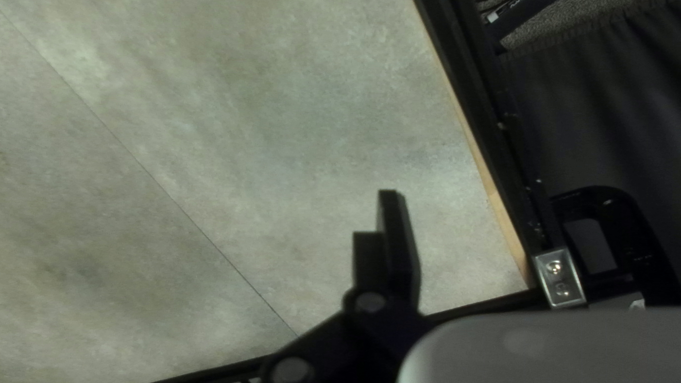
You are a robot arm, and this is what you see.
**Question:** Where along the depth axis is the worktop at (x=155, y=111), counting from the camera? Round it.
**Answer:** 0.26m

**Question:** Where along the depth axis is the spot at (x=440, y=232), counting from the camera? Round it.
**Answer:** 0.29m

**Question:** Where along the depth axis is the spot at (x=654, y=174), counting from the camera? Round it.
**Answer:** 0.67m

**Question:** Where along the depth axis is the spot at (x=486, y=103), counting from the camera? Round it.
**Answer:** 0.24m

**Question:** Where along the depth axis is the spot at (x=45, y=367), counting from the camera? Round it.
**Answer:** 0.42m

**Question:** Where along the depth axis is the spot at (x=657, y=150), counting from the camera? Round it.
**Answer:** 0.70m

